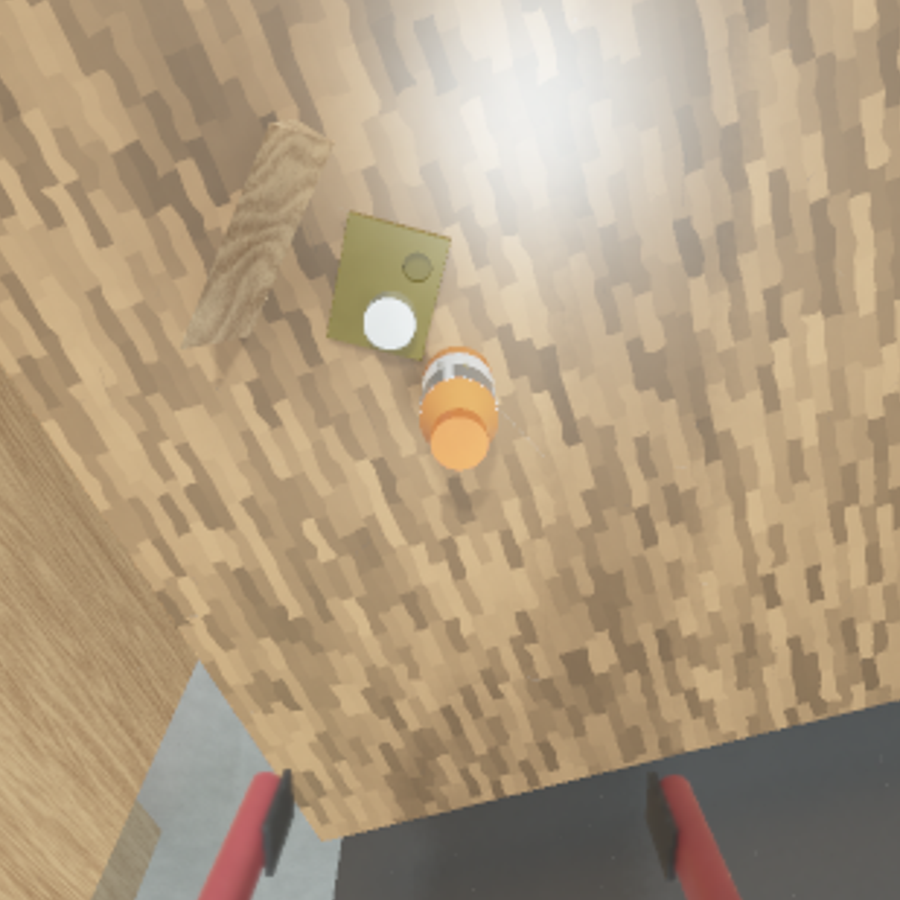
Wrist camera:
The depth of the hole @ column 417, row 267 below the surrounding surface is 0.3 inches.
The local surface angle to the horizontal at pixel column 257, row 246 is 71 deg.
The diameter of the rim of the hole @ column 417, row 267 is 0.7 inches.
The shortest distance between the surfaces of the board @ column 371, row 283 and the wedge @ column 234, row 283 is 0.9 inches.
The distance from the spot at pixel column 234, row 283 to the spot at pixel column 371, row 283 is 3.1 inches.
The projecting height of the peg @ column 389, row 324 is 0.7 inches.
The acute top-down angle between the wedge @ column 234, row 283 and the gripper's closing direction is 60 deg.
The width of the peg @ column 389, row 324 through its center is 1.2 inches.
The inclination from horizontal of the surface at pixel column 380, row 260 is 0 deg.
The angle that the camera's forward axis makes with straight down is 24 deg.
